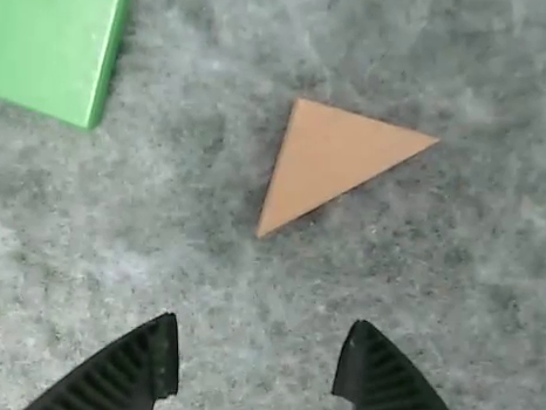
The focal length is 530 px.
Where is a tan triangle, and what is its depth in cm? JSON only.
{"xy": [335, 159], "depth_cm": 12.6}
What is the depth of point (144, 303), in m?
0.147
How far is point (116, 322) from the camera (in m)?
0.148
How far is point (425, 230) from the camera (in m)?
0.137
